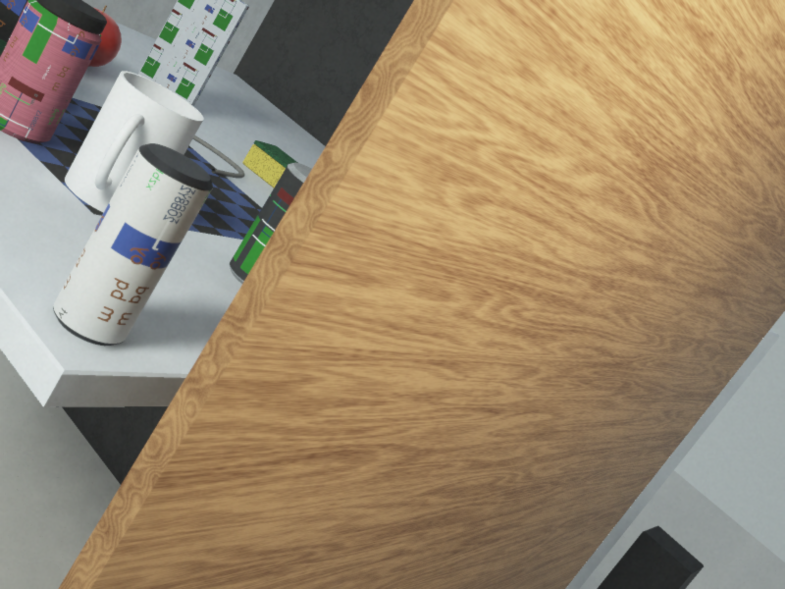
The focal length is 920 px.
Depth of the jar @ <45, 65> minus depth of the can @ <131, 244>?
258 millimeters

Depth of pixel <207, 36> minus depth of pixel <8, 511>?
-439 millimeters

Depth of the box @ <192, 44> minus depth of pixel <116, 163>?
543 millimeters

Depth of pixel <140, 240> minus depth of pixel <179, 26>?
-769 millimeters

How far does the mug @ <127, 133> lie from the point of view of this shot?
785 millimeters

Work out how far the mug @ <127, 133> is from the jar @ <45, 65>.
135 millimeters

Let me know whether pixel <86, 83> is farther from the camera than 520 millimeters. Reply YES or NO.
YES

